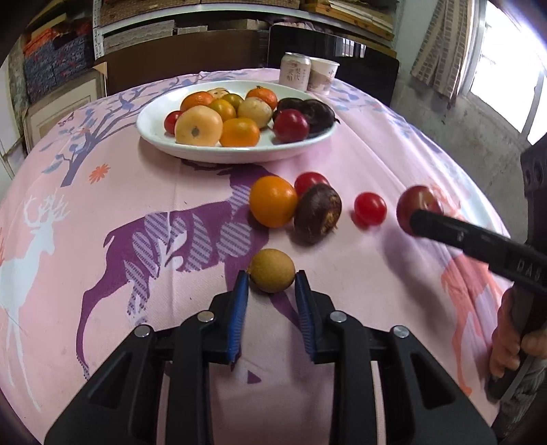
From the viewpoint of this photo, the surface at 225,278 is 132 millimetres away.
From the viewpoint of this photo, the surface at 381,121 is 328 millimetres away.
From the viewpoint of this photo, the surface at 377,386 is 88 millimetres away.
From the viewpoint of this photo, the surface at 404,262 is 150 millimetres away.
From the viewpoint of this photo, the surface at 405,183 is 221 millimetres away.
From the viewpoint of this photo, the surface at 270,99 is 252 millimetres away.
